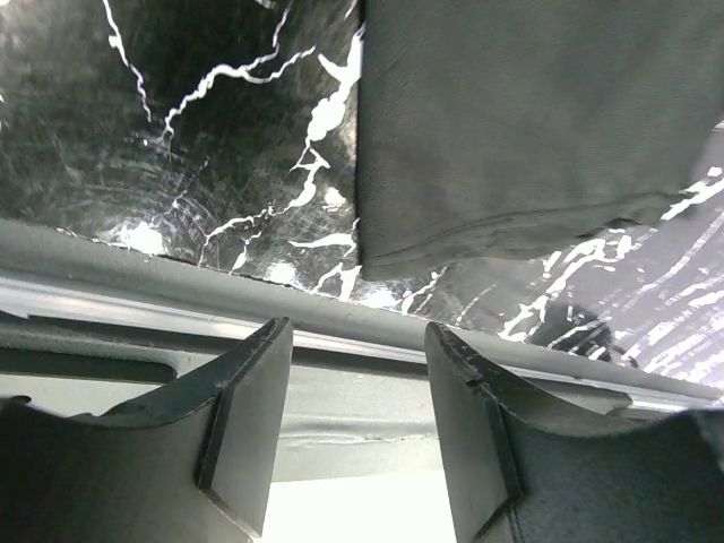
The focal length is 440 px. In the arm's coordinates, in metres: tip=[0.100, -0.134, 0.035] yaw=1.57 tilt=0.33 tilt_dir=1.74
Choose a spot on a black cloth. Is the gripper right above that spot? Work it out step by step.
Black cloth: at (526, 125)
Spot straight below the gripper: (334, 273)
Gap right in the image: about 0.067 m
Gap up in the image: about 0.051 m
Image right, in the arm's axes = (cos(yaw), sin(yaw)) = (cos(1.57), sin(1.57)) = (0.001, 1.000)
Image up, in the arm's axes = (-sin(yaw), cos(yaw)) = (-1.000, 0.001)
Move = gap right * image right + gap up * image up = 0.067 * (0.001, 1.000) + 0.051 * (-1.000, 0.001) = (-0.051, 0.067) m
New position = tip + move = (0.100, -0.134) + (-0.051, 0.067) = (0.049, -0.067) m
Distance to move = sqrt((-0.051)^2 + 0.067^2) = 0.084 m
Lined up (within 0.02 m)? 0.084 >= 0.02, so no
